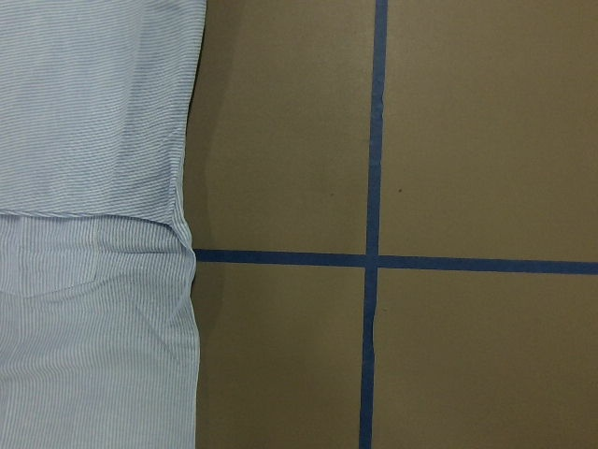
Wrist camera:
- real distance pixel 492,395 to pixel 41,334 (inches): 14.0
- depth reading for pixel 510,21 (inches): 13.7
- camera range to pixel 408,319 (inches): 13.4
